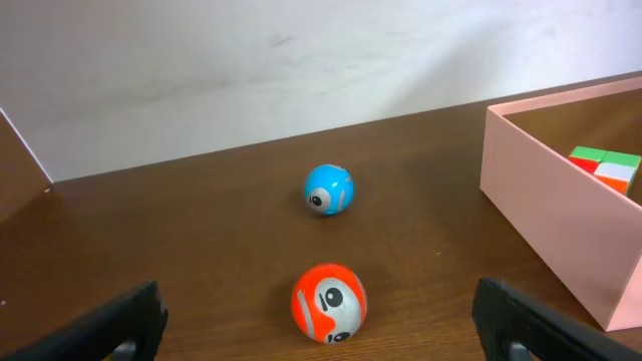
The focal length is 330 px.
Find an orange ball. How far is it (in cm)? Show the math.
Pixel: (328, 292)
Edge pixels: (312, 269), (346, 338)
Span in the image = sqrt((346 - 312)^2 + (338 - 269)^2) = 77 px
True span: about 5.4 cm
Depth = focal length * true span / span in the image = 330 * 5.4 / 77 = 23.1 cm
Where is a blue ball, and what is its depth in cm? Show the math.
Pixel: (328, 184)
Edge pixels: (329, 164), (329, 214)
Span in the image = 214 - 164 = 50 px
True span: about 5.7 cm
Depth = focal length * true span / span in the image = 330 * 5.7 / 50 = 37.6 cm
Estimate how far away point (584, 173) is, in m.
0.216
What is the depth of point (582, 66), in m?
0.582
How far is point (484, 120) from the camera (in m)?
0.532
